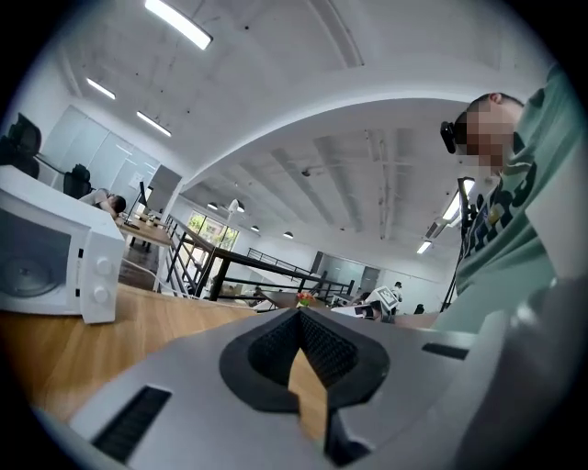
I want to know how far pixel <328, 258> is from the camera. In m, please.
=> 7.09 m.
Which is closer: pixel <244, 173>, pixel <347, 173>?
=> Pixel <347, 173>.
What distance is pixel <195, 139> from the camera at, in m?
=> 3.07 m.
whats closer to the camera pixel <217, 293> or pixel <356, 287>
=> Pixel <217, 293>.
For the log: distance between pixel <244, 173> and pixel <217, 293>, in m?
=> 4.91 m.
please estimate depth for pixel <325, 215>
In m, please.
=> 6.06 m.
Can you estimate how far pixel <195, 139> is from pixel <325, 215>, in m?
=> 5.60 m.
